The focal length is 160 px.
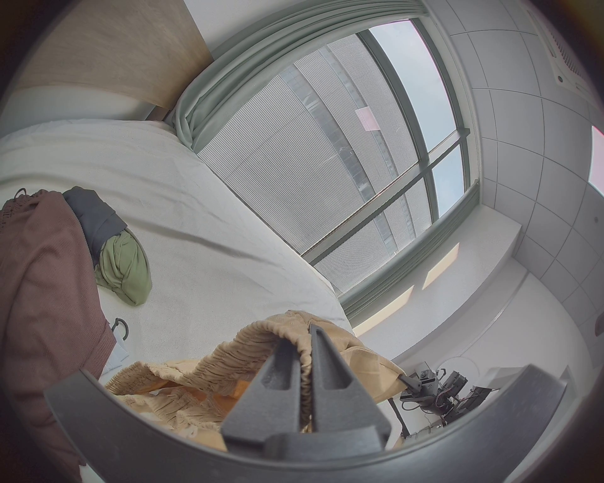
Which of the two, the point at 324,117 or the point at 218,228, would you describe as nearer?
the point at 218,228

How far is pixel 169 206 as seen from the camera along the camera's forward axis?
414 millimetres

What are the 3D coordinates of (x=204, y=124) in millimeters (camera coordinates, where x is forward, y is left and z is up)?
(754, 581, 700)

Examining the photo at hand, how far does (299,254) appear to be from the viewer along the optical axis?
1640 mm

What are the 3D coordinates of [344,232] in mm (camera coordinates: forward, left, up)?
(1503, -400, 84)

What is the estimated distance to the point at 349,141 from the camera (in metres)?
1.187

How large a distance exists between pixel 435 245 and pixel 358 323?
1478 millimetres

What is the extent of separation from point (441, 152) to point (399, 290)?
174.0 cm

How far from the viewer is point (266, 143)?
105.0cm

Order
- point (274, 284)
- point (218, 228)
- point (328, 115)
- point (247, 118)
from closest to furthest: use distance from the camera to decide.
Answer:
point (218, 228) → point (274, 284) → point (247, 118) → point (328, 115)

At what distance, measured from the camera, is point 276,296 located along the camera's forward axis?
0.643 meters

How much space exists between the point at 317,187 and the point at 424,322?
1912mm

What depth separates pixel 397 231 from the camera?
1.681 metres

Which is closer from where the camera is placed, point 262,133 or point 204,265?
point 204,265

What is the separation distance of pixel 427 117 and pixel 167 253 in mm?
2223

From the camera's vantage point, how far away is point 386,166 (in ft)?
4.516

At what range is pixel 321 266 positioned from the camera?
1.613 m

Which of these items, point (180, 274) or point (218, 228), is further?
point (218, 228)

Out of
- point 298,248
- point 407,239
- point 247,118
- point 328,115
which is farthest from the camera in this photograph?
point 407,239

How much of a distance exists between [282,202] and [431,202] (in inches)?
72.43

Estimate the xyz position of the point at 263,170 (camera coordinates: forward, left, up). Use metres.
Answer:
(1.142, 0.287, 0.531)

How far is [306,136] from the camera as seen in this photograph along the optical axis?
42.95 inches

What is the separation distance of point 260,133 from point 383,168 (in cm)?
113.5
